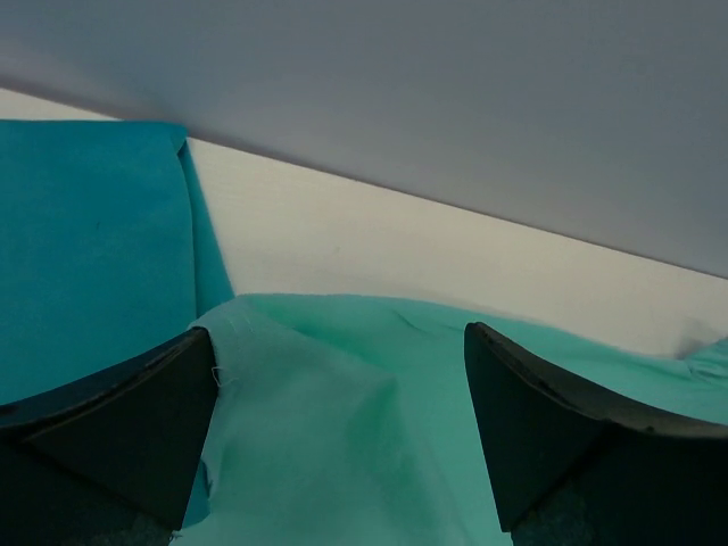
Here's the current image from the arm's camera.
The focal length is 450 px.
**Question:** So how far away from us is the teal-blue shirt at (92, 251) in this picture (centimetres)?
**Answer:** 22.9

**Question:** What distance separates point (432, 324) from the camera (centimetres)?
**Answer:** 28.7

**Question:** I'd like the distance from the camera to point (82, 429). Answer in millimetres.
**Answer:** 73

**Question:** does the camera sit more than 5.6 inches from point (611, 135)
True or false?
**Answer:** True.

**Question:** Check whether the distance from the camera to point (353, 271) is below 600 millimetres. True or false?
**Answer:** True.

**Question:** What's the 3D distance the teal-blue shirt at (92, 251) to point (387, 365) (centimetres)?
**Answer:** 17.3

